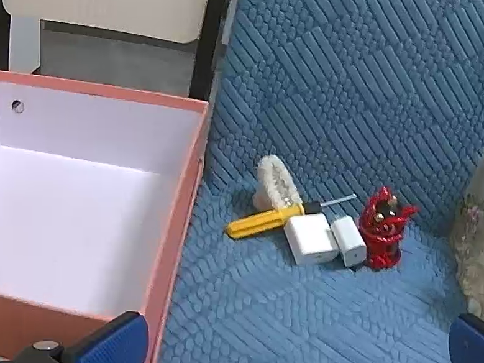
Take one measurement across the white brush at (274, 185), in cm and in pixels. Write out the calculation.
True span ≈ 6.5 cm
Opposite edges: (268, 155), (279, 208)
Span in pixels = √((279 - 268)² + (208 - 155)²) = 54 px
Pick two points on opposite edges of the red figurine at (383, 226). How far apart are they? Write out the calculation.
True span ≈ 9.5 cm
Opposite edges: (369, 267), (394, 196)
Span in pixels = √((394 - 369)² + (267 - 196)²) = 75 px
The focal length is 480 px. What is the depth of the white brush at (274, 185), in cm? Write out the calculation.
Distance from the camera = focal length × true span / span in pixels = 480 × 6.5 / 54 = 57.8 cm
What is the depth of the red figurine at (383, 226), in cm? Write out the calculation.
Distance from the camera = focal length × true span / span in pixels = 480 × 9.5 / 75 = 60.8 cm
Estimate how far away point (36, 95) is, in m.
0.524
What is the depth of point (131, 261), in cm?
49.1
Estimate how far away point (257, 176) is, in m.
0.618
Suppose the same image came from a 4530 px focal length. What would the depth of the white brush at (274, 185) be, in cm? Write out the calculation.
Distance from the camera = focal length × true span / span in pixels = 4530 × 6.5 / 54 = 545.3 cm
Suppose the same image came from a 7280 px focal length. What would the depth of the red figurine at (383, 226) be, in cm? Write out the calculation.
Distance from the camera = focal length × true span / span in pixels = 7280 × 9.5 / 75 = 922.1 cm
